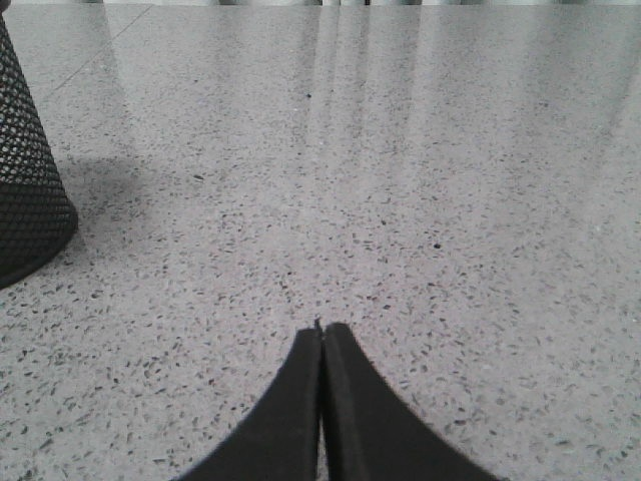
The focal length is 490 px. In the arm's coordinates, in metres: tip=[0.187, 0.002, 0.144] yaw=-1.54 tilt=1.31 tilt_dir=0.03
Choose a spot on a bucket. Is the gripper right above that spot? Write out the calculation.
Bucket: pixel (25, 170)
Going straight down, the gripper lands at: (331, 451)
Error right in the image ≈ -0.112 m
Error up in the image ≈ 0.092 m
Image right, in the arm's axes = (cos(yaw), sin(yaw)) = (cos(-1.54), sin(-1.54)) = (0.031, -1.000)
Image up, in the arm's axes = (-sin(yaw), cos(yaw)) = (1.000, 0.031)
Move = error right × image right + error up × image up = -0.112 × (0.031, -1.000) + 0.092 × (1.000, 0.031) = (0.089, 0.115) m
Goal = tip + move = (0.187, 0.002) + (0.089, 0.115) = (0.276, 0.117) m
Length of the move = √(0.089² + 0.115²) = 0.145 m
Lined up (within 0.02 m)? 0.145 ≥ 0.02, so no
